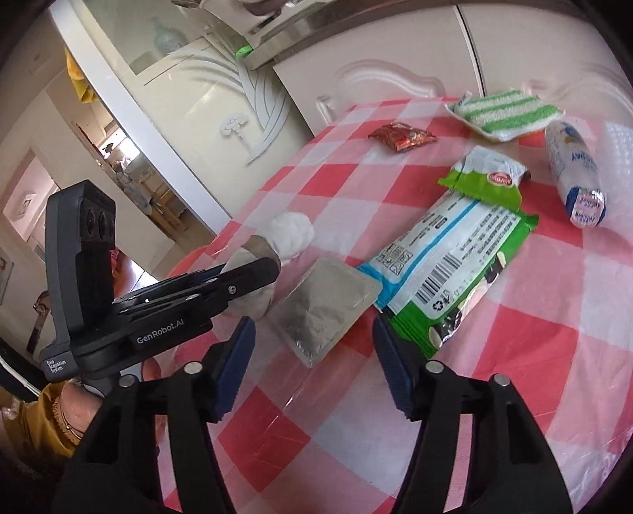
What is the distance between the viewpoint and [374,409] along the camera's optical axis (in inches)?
4.13

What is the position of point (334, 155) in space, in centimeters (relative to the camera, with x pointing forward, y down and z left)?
(29.1, -13.2, -2.6)

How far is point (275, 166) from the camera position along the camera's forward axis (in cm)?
60.8

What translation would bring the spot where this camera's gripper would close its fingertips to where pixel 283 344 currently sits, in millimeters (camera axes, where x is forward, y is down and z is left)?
(29, 23, 22)

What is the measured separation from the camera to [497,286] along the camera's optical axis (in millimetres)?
108

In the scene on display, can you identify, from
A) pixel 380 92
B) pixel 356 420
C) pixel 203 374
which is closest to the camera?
pixel 203 374

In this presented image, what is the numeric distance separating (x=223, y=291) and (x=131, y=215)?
242.4 centimetres

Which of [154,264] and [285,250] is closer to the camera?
[285,250]

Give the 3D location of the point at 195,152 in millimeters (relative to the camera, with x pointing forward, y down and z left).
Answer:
(455, -234, 263)

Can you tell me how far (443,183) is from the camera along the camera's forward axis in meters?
0.138

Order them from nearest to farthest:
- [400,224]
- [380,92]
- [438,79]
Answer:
[400,224] < [438,79] < [380,92]

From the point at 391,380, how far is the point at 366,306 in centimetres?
5.4

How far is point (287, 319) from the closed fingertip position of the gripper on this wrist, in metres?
0.038

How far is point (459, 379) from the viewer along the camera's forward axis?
0.209ft

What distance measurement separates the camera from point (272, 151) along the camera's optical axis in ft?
1.914

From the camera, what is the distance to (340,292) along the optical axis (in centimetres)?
14.7

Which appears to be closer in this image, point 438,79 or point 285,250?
point 285,250

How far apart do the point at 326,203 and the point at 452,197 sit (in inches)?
4.88

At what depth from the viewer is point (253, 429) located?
0.414ft

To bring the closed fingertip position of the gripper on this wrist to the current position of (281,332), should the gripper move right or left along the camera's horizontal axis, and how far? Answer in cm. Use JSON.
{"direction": "left", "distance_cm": 2.3}

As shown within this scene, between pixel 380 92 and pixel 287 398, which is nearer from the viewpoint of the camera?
pixel 287 398

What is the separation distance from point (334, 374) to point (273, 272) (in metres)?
0.080

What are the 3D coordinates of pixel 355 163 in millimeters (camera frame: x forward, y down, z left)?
(254, -105, -47)

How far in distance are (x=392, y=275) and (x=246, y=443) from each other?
0.473 ft

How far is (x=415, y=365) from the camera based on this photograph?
0.075 metres

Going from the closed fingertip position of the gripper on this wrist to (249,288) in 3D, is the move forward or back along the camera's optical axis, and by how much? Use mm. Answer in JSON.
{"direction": "forward", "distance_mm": 25}

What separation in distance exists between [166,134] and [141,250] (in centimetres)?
214.7
